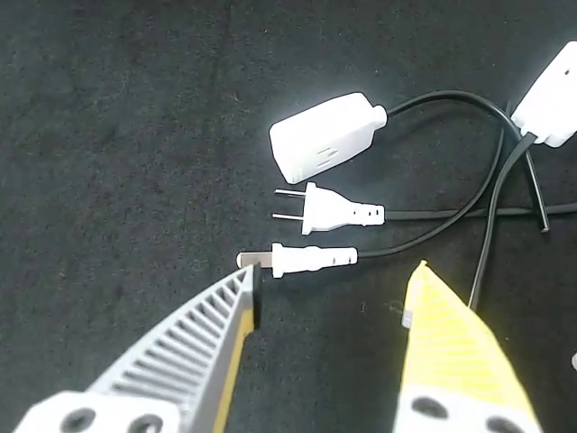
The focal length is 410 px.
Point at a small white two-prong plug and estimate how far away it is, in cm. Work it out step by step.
Pixel: (327, 211)
Edge pixels: (325, 188), (330, 229)
Size in the image = √((330 - 325)² + (229 - 188)²) = 41 px
Actual size ≈ 2.0 cm
Distance = focal length · actual size / size in the image = 410 · 2.0 / 41 = 20.0 cm
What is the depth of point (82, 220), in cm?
21.0
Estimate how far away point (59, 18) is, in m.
0.264
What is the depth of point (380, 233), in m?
0.196
